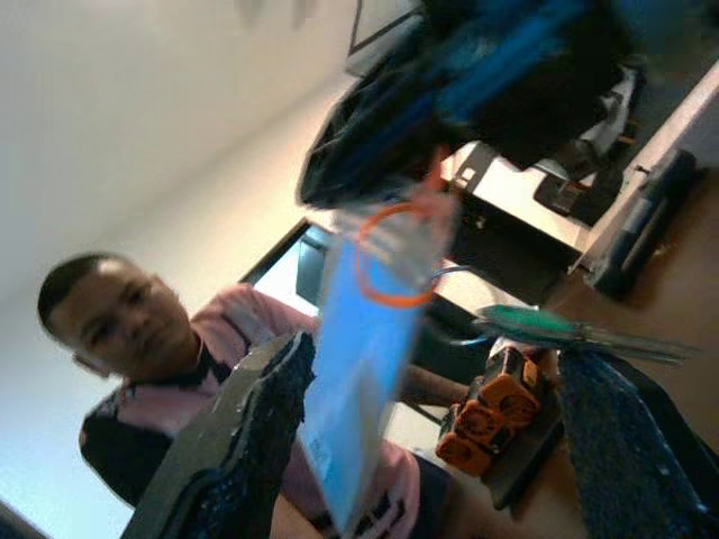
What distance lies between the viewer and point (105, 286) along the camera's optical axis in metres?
0.672

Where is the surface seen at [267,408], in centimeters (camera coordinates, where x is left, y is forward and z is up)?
(1.7, 8.1, -2.5)

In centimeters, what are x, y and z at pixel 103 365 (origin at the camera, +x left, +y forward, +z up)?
(40.4, 69.9, -15.1)

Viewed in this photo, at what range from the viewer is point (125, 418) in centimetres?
70.7

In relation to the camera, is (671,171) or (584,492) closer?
(584,492)

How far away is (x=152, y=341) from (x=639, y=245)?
2.218ft

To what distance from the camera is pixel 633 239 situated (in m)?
0.500

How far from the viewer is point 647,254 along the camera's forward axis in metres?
0.490

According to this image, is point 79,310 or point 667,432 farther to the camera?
point 79,310

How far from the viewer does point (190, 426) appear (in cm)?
7.8

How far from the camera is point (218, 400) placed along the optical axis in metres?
0.084

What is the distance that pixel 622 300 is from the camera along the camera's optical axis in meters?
0.501

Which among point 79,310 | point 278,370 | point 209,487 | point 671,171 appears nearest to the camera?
point 209,487

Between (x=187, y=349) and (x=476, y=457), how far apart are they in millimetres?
485

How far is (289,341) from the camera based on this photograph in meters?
0.103

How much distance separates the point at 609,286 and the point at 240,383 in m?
0.507

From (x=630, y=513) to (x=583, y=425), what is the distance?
0.020 metres

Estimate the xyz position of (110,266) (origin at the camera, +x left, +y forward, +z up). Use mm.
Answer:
(389, 692, 2)

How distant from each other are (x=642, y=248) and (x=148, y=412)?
725 millimetres

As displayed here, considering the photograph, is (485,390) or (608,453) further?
(485,390)

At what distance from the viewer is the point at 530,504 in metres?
0.423

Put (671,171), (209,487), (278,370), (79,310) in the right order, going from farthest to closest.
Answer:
(79,310)
(671,171)
(278,370)
(209,487)
